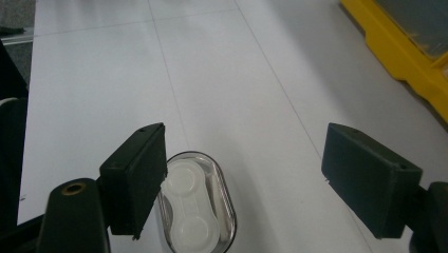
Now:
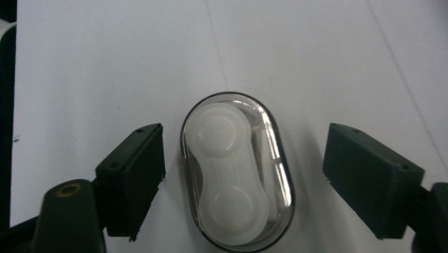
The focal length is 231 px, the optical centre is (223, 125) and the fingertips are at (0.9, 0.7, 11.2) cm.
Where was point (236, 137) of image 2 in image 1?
[195, 181]
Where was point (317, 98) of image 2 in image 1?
[250, 152]
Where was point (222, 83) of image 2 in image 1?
[185, 145]
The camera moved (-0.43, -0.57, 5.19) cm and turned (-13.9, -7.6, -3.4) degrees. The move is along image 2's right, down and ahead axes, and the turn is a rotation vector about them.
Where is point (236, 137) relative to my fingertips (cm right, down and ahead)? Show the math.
Same point in image 1: (195, 181)
Lens distortion: small, but the parallax is too slight for a reliable depth
Estimated depth ≈ 9.6 cm
Right of the camera = (x − centre x) × depth ÷ focal length = (236 − 223) × 9.6 ÷ 231 = 0.5 cm
Down from the camera = (y − centre y) × depth ÷ focal length = (137 − 125) × 9.6 ÷ 231 = 0.5 cm
From the fingertips = (right, down, depth) − fingertips = (0.5, 0.5, 9.6) − (0.9, 0.7, 11.2) = (-0.4, -0.2, -1.6) cm
Would closing now pinch that exact spot? yes
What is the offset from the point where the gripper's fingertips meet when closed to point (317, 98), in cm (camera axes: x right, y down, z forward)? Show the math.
Same point in image 1: (250, 152)
Lens distortion: small
Corrected for the turn = (250, 152) rotated by (13.9, 7.6, 3.4) degrees = (282, 98)
Shift in x = 282 − 317 = -35 px
Pixels from centre = 282 − 223 = 59 px
Depth = (focal length × move right − pixels from centre × move ahead) ÷ shift = (231 × (-0.43) − 59 × 5.19) ÷ (-35) = (-99.33 − 306.21) ÷ (-35) = -405.54 ÷ (-35) = 11.6 cm
Right of the camera = (x − centre x) × depth ÷ focal length = (317 − 223) × 11.6 ÷ 231 = 4.7 cm
Down from the camera = (y − centre y) × depth ÷ focal length = (98 − 125) × 11.6 ÷ 231 = -1.4 cm
From the fingertips = (right, down, depth) − fingertips = (4.7, -1.4, 11.6) − (0.9, 0.7, 11.2) = (3.8, -2.1, 0.4) cm
Would closing now pinch that exact spot? no
